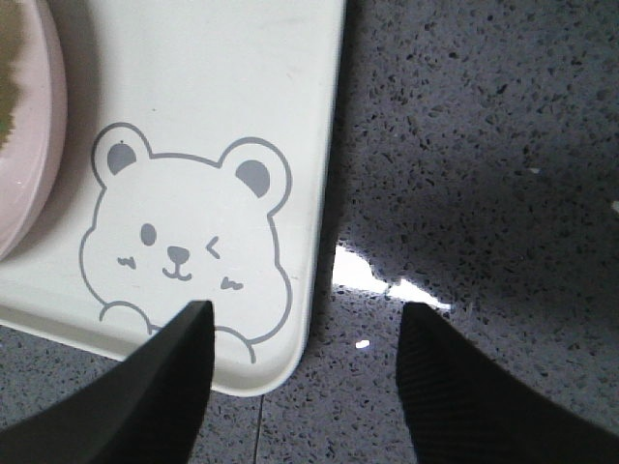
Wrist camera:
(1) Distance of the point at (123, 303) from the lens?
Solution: around 24.1 cm
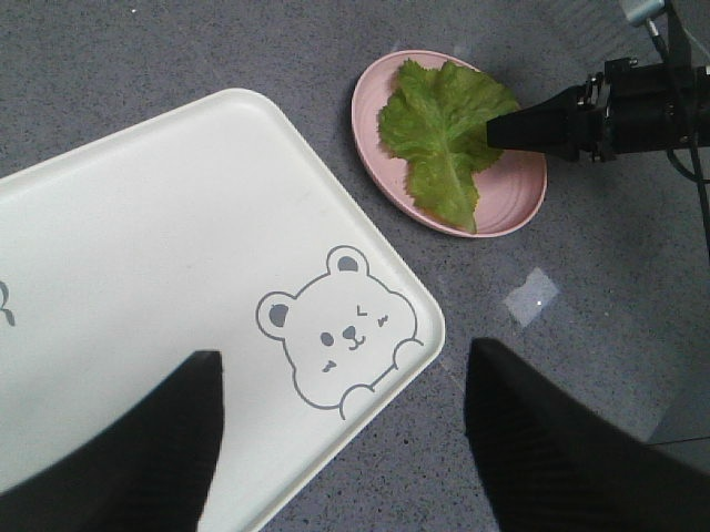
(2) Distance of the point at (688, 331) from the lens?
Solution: around 53.8 cm
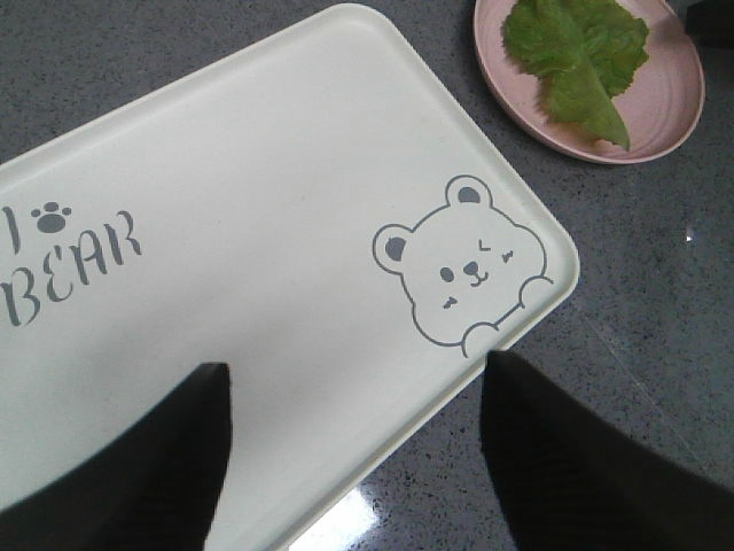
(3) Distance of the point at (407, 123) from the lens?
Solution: around 41.1 cm
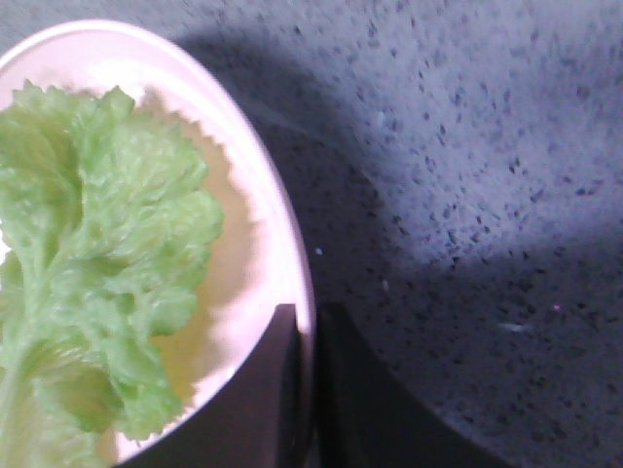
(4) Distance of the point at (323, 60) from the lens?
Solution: around 16.3 cm
